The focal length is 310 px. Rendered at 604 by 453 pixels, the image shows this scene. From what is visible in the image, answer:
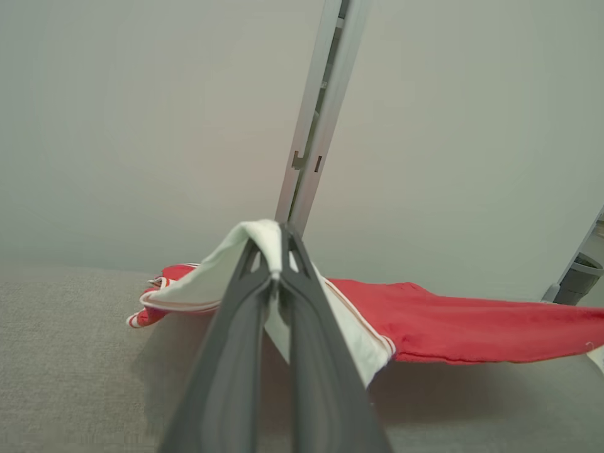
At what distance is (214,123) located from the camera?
0.548m

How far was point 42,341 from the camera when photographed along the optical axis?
0.748ft

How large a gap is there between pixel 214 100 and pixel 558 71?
2.608ft

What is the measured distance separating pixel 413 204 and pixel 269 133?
0.399 meters

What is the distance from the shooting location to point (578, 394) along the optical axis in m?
0.356

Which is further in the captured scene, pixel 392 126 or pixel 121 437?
pixel 392 126

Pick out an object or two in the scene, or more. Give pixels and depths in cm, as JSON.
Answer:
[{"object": "grey metal post", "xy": [318, 113], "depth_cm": 61.7}, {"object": "plain pale wall", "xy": [51, 126], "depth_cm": 46.3}, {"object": "dark bin", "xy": [579, 277], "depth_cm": 114.8}]

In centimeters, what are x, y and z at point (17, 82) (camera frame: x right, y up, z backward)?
(-45.7, 23.3, -42.0)

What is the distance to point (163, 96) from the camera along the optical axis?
1.648 feet

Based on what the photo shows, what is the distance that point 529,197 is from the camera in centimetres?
88.9

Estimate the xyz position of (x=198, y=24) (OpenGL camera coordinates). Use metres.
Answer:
(-0.170, 0.335, -0.474)

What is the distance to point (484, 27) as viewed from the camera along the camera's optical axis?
2.105 feet

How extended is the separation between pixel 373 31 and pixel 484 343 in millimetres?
563

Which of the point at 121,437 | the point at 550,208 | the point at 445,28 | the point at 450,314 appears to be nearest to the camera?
the point at 121,437

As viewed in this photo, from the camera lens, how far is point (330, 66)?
58.6cm

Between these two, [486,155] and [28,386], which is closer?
[28,386]

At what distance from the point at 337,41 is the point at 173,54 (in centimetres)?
30.0

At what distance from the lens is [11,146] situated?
1.488ft
